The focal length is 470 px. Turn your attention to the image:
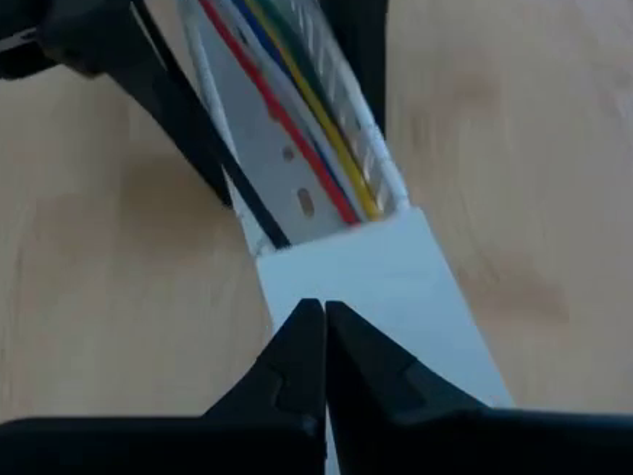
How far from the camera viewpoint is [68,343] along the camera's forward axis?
176mm

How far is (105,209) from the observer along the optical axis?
20.0 cm

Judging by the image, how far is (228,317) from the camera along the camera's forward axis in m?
0.180

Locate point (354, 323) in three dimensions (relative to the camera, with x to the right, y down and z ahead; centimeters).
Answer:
(0.7, 1.6, 9.1)

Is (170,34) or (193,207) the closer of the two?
(193,207)

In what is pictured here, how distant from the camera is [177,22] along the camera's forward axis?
9.59 inches

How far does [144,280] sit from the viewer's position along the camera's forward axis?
187mm

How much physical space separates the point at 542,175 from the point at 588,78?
5.7 centimetres

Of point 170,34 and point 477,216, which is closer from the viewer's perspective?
point 477,216

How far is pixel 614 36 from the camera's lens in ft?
0.754

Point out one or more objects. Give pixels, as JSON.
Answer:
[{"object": "cover", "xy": [384, 288]}]

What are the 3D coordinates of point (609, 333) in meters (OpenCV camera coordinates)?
(0.103, 0.034, 0.176)

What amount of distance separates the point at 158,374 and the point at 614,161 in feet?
0.658

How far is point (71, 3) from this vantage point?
13.0 cm

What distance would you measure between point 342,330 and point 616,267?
0.479 feet

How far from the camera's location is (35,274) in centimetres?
18.8

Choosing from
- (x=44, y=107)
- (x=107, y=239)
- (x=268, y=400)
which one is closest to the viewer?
(x=268, y=400)

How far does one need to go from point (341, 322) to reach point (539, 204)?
5.43 inches
